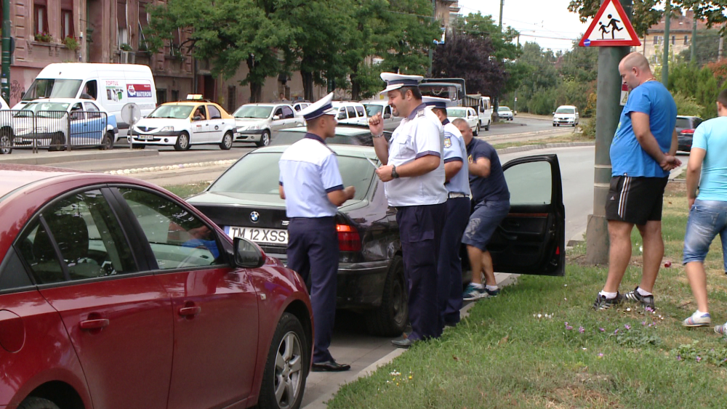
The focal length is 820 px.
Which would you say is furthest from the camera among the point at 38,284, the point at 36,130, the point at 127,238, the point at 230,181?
the point at 36,130

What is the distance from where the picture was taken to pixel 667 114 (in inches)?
231

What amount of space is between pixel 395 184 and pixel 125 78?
26.1 meters

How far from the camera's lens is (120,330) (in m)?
3.10

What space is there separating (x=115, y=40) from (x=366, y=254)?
37215mm

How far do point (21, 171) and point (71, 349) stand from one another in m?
0.85

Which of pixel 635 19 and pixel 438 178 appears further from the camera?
pixel 635 19

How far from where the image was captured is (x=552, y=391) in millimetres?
4379

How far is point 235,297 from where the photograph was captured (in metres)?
3.95

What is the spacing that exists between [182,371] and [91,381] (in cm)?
61

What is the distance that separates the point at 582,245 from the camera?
33.2ft

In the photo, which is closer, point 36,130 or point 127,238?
point 127,238

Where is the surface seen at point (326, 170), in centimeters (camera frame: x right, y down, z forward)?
(-23, -21, 512)

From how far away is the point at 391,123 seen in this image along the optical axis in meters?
31.3

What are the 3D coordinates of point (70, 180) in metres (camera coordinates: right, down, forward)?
(-1.15, -0.09, 3.23)

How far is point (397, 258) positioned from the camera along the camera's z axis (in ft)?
21.0

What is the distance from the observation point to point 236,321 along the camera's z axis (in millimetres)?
3934

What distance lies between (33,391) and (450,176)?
4092 millimetres

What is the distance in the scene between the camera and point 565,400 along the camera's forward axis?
426cm

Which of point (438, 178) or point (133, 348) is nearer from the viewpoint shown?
point (133, 348)

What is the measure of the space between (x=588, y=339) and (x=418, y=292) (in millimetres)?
1167

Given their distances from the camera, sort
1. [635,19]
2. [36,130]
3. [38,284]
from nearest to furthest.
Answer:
[38,284] < [635,19] < [36,130]

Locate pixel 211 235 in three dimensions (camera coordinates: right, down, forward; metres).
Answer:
(-0.75, 0.15, 4.09)
